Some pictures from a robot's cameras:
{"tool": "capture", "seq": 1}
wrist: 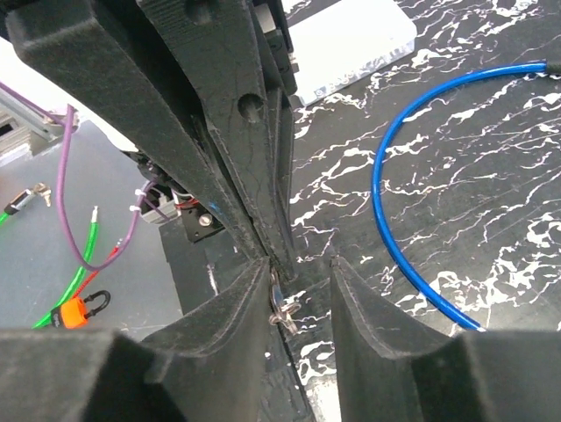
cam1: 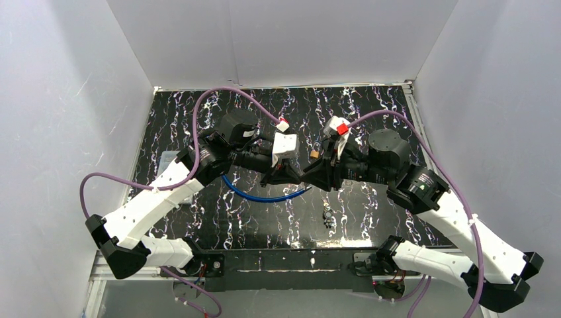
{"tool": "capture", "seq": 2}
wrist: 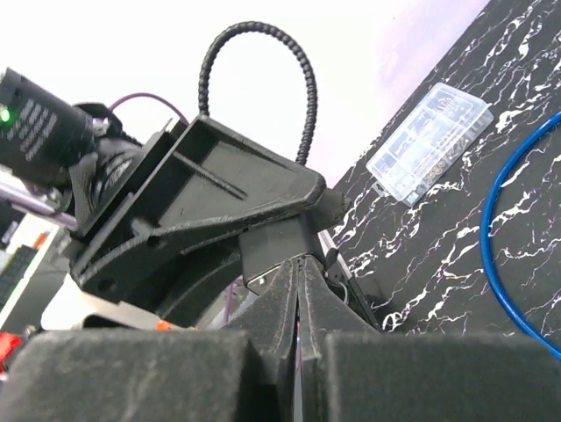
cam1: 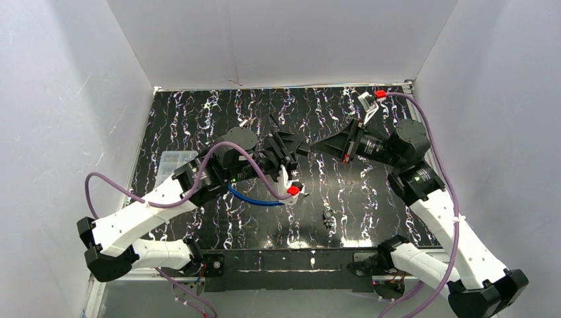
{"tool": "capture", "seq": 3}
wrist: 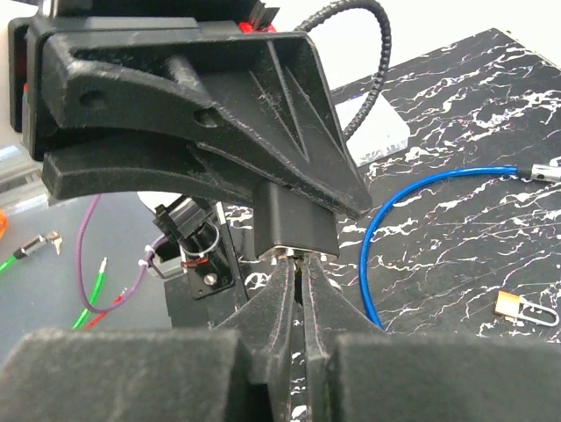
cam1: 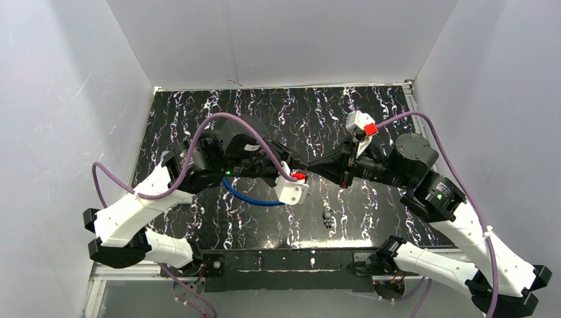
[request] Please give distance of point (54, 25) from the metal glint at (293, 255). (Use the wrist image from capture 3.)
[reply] 9.8 centimeters.
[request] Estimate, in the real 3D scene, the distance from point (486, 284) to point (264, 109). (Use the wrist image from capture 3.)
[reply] 47.2 centimeters.
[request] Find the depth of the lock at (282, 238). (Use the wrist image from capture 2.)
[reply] 15.5 centimeters.
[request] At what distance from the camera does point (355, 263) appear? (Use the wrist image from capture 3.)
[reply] 56.5 centimeters.
